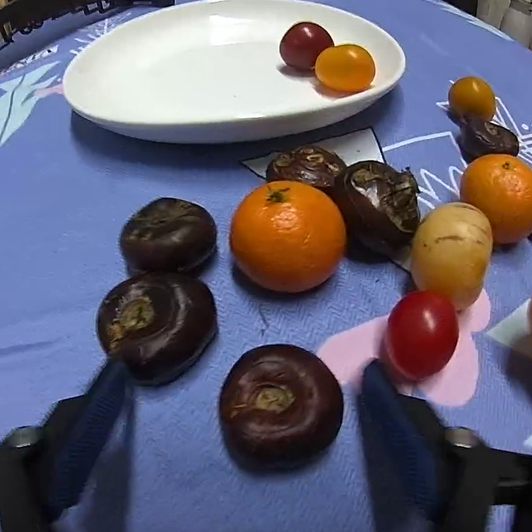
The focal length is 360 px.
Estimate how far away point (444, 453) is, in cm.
6.6
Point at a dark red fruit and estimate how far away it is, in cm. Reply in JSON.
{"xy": [304, 42], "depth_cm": 21.3}
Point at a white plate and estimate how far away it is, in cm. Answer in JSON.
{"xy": [199, 71], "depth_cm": 25.4}
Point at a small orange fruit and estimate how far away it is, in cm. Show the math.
Pixel: (288, 230)
Endpoints: (229, 237), (345, 237)
Apparent size = 345 - 229 = 116 px
Real size ≈ 4.3 cm
Depth = focal length * real size / apparent size = 360 * 4.3 / 116 = 13.3 cm
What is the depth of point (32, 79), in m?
0.315
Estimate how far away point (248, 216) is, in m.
0.129
